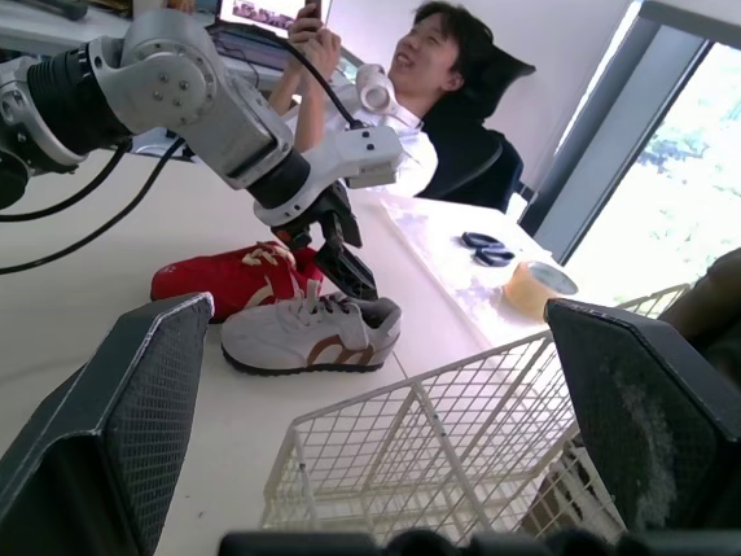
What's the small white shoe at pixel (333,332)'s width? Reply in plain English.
Close to 0.064 m.
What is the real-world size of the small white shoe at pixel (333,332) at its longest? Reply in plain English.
around 0.144 m
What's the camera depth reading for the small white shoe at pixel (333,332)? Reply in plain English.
0.399 m.
